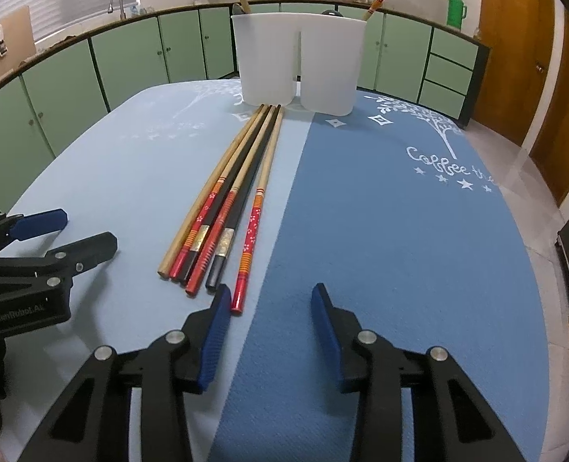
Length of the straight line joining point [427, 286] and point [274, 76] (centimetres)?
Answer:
26.2
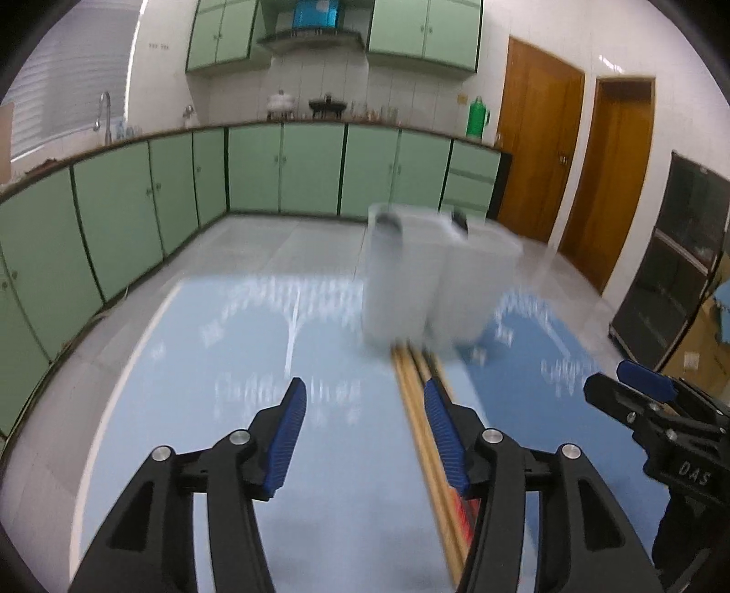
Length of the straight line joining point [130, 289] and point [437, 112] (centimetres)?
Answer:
255.4
